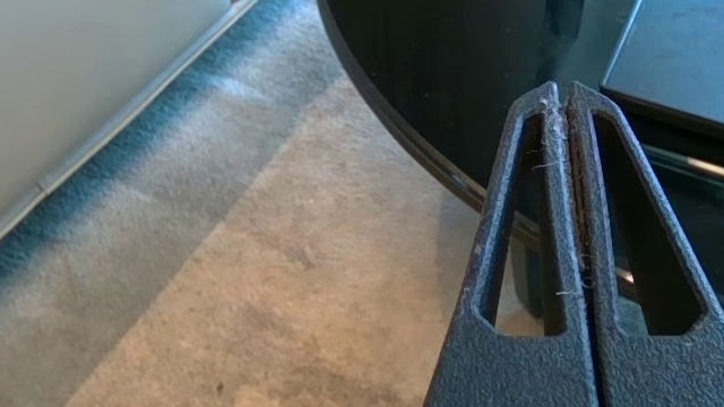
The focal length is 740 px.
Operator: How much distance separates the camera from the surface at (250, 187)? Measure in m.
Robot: 1.075 meters
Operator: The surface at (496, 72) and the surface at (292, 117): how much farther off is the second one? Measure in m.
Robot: 0.622 meters
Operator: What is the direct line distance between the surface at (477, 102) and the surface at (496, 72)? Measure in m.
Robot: 0.035 meters
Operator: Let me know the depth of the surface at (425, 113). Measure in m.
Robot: 0.507 meters
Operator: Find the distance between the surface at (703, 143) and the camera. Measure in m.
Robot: 0.479 meters
